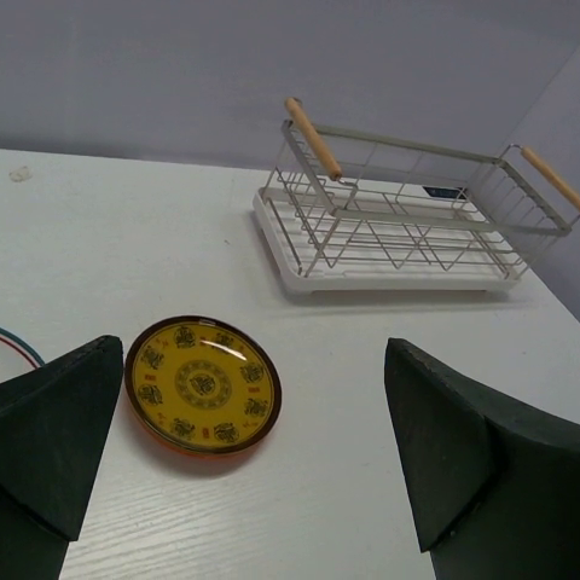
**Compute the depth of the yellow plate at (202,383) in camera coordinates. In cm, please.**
45.2 cm.

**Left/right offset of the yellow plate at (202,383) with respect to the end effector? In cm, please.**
Left: 5.8 cm.

